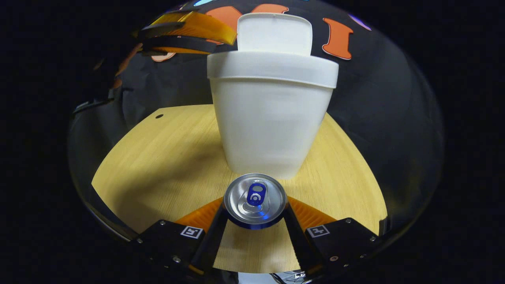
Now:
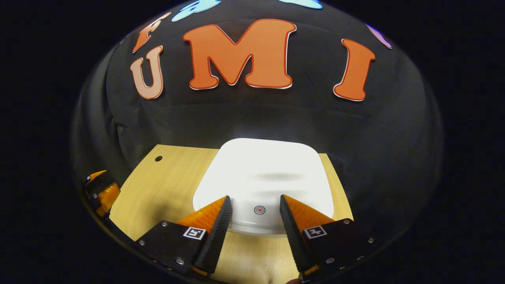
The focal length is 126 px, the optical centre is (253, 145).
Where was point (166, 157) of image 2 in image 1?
[166, 116]
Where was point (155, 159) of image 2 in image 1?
[155, 117]
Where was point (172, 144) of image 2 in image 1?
[174, 105]
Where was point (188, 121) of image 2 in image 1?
[195, 76]
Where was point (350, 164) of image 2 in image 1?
[349, 123]
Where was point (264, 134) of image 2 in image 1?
hidden
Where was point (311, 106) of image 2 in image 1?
hidden
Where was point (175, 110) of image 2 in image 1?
[184, 67]
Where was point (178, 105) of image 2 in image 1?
[188, 62]
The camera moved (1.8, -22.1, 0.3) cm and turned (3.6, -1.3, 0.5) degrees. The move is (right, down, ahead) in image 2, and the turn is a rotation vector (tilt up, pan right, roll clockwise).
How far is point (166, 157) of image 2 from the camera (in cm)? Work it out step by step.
In image 1: (166, 116)
Lens distortion: too large to triangulate
Estimated depth ≈ 58.3 cm
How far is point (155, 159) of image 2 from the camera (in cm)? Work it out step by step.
In image 1: (155, 117)
Lens distortion: too large to triangulate
Estimated depth ≈ 56.5 cm
